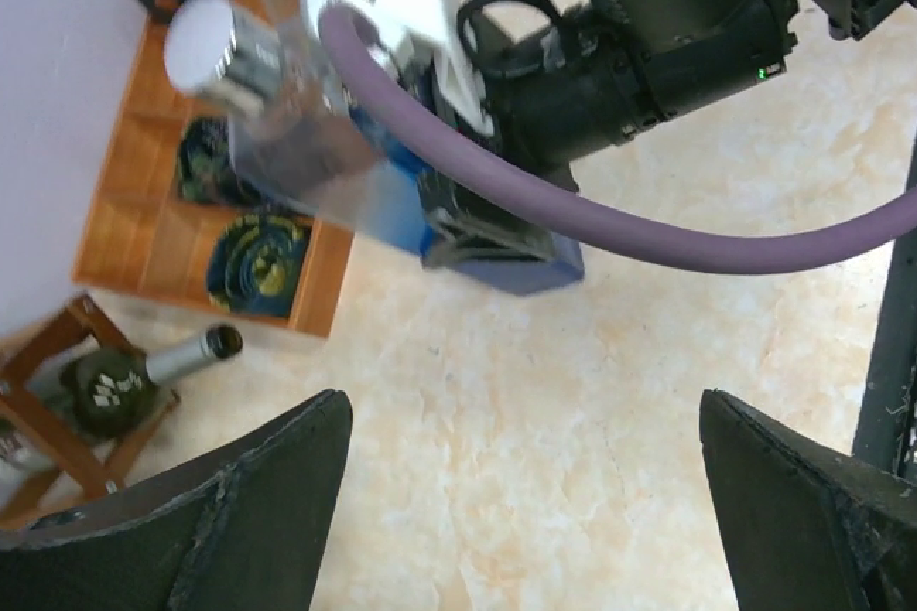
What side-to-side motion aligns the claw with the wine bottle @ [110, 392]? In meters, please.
Around 0.316 meters left.
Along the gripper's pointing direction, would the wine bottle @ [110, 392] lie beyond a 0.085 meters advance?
Yes
